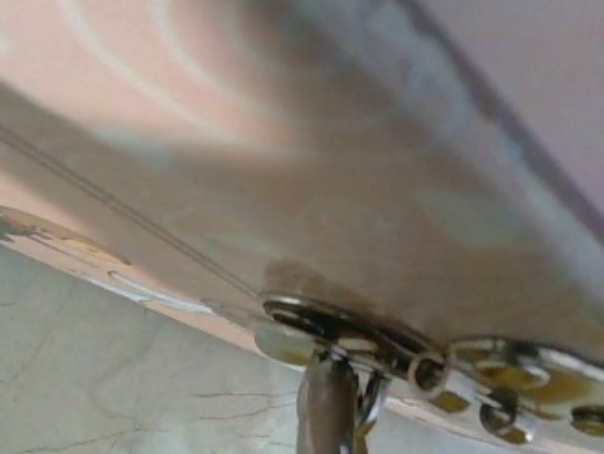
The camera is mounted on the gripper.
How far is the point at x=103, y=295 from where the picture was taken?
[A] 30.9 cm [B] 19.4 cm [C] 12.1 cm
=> [C]
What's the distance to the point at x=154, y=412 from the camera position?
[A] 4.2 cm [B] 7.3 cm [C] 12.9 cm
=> [C]
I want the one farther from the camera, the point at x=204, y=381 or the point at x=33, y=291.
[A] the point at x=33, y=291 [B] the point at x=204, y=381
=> [B]
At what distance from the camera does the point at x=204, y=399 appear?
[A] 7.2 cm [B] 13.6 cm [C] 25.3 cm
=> [B]
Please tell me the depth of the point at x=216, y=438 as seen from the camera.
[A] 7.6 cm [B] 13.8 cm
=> [B]
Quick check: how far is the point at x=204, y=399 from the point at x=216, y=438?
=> 0.9 cm
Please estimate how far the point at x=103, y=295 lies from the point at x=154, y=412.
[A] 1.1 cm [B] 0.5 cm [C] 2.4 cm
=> [C]
